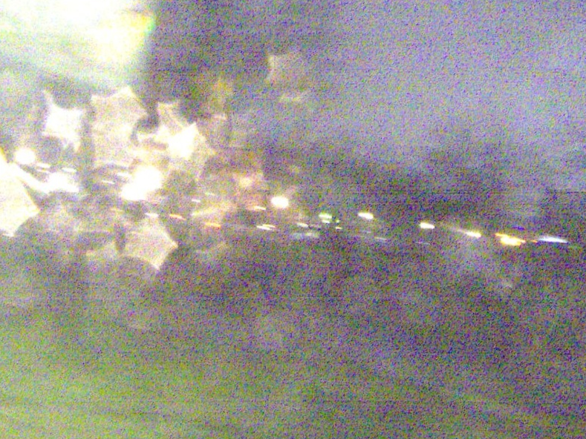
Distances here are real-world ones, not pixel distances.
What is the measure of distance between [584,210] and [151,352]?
30936 millimetres

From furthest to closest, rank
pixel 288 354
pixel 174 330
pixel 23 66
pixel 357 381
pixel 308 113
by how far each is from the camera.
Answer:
1. pixel 308 113
2. pixel 174 330
3. pixel 288 354
4. pixel 357 381
5. pixel 23 66

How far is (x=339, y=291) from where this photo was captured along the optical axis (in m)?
15.7

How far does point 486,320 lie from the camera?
43.3 ft

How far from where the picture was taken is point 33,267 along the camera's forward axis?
48.7 feet

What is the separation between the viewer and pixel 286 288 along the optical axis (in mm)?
15133

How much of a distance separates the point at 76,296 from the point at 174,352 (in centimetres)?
405

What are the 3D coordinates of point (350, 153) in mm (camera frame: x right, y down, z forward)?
(3942, -4401, 51147)

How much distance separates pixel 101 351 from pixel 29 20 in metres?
3.52

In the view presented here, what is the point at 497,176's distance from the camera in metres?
44.4

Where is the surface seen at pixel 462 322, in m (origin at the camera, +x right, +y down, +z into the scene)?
(2.92, 1.72, 12.70)

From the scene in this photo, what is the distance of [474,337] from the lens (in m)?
11.2

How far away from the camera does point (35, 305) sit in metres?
10.0

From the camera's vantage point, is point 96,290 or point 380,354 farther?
point 96,290

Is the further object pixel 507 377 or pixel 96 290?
pixel 96 290

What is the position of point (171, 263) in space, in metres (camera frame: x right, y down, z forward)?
(-3.05, 1.08, 18.28)

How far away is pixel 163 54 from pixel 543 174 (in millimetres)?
33763

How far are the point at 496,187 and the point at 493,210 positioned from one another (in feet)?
5.63

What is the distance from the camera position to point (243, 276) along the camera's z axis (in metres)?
16.6

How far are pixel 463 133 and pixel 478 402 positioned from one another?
1509 inches

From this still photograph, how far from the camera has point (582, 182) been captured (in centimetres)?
3554

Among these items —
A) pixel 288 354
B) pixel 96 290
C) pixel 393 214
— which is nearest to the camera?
pixel 288 354

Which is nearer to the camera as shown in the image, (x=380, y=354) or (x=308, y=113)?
(x=380, y=354)
